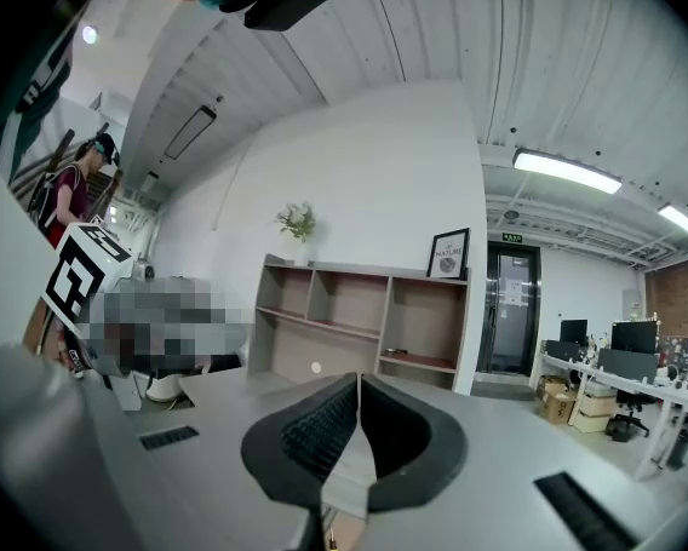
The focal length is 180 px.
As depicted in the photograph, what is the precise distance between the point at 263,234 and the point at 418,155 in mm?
1029

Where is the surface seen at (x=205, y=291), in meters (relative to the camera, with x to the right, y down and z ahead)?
(-1.155, 0.122, 1.334)

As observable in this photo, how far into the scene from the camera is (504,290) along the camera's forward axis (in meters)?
2.690

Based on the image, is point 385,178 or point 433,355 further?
point 385,178

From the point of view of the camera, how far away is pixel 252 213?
1.259 meters

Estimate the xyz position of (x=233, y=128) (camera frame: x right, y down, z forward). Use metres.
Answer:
(-1.383, -1.793, 1.736)

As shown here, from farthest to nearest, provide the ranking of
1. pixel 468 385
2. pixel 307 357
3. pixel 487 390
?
pixel 487 390
pixel 307 357
pixel 468 385

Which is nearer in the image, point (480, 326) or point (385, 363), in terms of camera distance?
point (480, 326)

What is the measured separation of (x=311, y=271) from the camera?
799mm

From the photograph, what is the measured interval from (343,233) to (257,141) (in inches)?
65.43

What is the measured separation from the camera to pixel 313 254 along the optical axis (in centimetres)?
93.7

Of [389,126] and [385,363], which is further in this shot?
[389,126]

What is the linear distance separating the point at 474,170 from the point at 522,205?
2053 millimetres

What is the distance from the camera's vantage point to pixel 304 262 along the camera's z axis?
2.879 ft

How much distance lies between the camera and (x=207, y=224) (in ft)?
5.218

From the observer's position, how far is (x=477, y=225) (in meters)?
0.633

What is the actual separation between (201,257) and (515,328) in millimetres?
4718

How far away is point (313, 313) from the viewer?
0.756m

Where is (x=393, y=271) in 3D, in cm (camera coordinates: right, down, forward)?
(20.4, -1.6, 74.4)

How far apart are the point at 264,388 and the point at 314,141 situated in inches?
61.45

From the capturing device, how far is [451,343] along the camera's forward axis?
1.922 ft

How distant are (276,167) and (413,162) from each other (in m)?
1.024

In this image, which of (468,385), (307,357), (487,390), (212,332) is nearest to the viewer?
(212,332)
